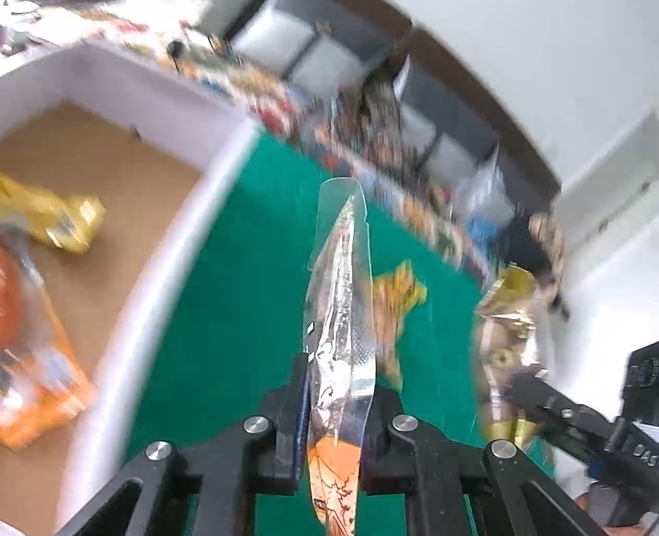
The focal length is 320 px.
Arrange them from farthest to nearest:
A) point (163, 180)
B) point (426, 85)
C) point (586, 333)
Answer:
1. point (586, 333)
2. point (426, 85)
3. point (163, 180)

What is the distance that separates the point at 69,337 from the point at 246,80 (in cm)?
93.9

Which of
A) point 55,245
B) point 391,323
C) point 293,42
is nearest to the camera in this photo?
point 55,245

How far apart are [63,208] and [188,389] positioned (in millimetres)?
192

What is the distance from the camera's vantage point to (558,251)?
1.31m

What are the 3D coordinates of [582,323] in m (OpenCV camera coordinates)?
(1.874, 0.390, 1.807)

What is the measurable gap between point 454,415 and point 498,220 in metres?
1.25

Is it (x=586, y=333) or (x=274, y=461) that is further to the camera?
(x=586, y=333)

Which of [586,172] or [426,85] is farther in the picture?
[586,172]

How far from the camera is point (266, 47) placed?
976 millimetres

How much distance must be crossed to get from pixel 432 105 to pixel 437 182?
333mm

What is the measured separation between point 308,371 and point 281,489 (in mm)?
42

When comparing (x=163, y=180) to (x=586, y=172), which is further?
(x=586, y=172)

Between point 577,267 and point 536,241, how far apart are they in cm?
119.1

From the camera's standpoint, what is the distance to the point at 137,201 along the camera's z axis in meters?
0.27

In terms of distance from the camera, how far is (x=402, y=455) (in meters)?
0.07

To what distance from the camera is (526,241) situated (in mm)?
1286

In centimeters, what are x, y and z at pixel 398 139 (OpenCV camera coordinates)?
(23.6, -44.1, 103.0)

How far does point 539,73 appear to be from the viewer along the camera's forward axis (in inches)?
44.82

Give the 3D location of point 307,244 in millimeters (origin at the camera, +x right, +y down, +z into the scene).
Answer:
(-28, -29, 404)

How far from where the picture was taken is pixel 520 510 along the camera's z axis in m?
0.04

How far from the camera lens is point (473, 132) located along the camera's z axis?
123.2cm

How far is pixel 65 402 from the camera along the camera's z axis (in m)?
0.14
